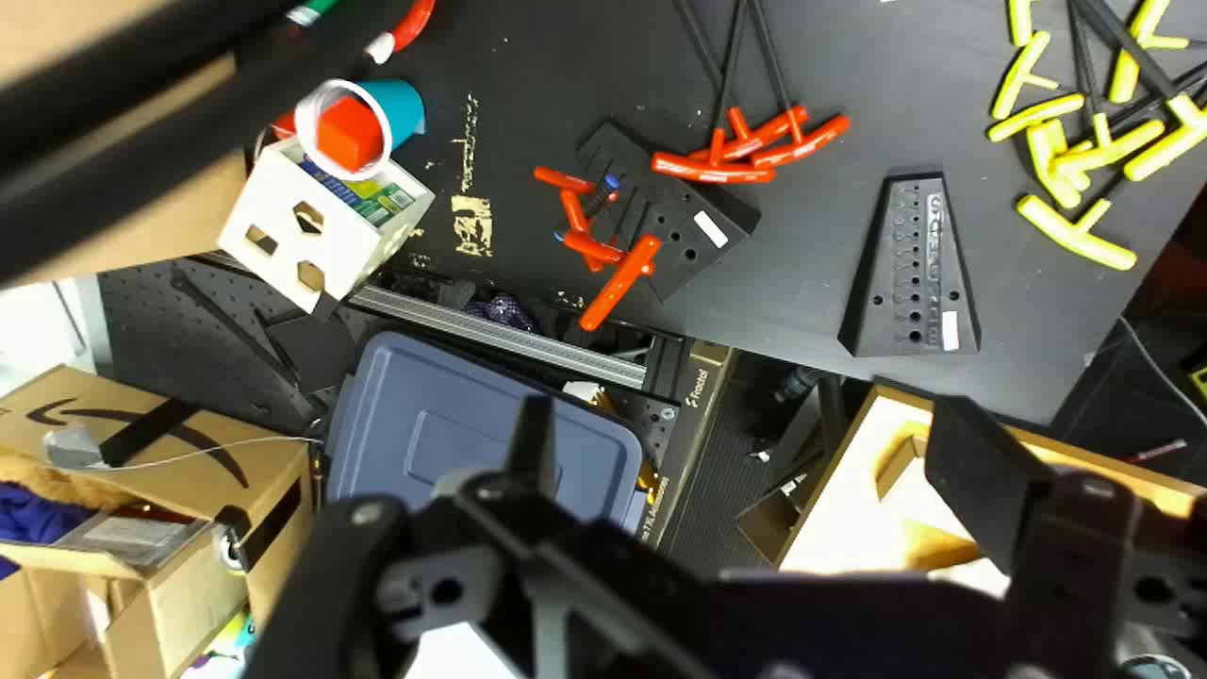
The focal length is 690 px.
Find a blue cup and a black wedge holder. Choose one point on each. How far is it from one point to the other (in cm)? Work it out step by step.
Blue cup: at (400, 107), depth ≈ 72.6 cm
Black wedge holder: at (910, 269), depth ≈ 74.0 cm
Offset across the image ≈ 56.6 cm
Depth offset = 74.0 - 72.6 = 1.4 cm
Straight-line distance = sqrt(offset across the image^2 + depth offset^2) = sqrt(56.6^2 + 1.4^2) = 56.6 cm
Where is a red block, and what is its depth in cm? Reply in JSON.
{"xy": [348, 132], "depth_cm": 67.5}
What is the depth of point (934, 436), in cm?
15.8
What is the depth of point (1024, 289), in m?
0.756
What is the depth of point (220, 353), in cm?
91.5
